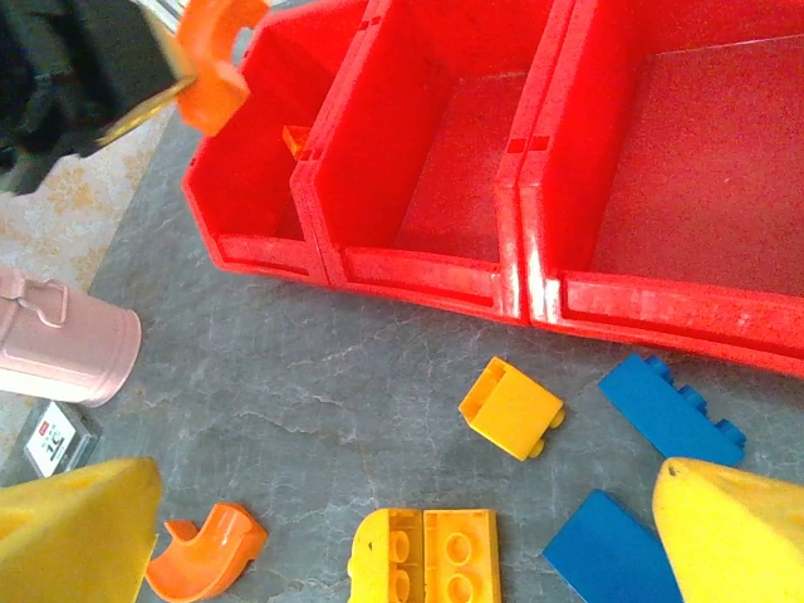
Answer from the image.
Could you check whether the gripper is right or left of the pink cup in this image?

right

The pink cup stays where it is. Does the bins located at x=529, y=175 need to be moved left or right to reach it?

left

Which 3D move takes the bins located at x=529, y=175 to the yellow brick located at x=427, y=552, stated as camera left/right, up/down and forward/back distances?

left: 36 mm, down: 158 mm, forward: 35 mm

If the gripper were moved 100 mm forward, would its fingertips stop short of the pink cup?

yes

